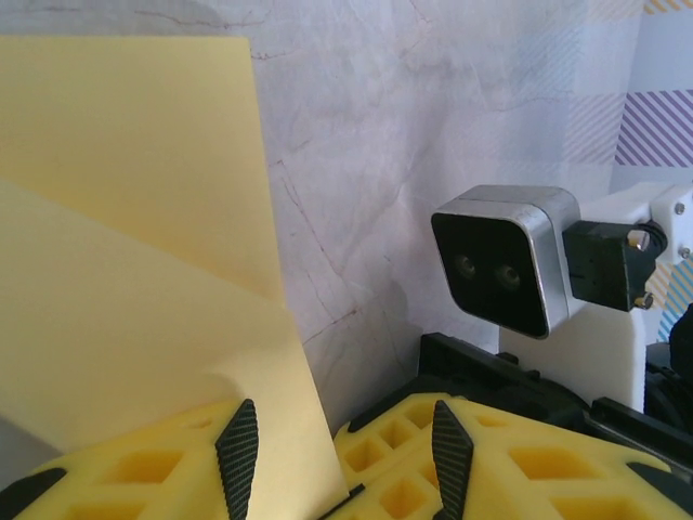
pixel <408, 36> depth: 137 millimetres
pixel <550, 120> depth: 271 millimetres
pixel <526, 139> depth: 242 millimetres
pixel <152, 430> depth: 74 millimetres
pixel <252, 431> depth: 90 millimetres
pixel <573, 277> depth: 120 millimetres
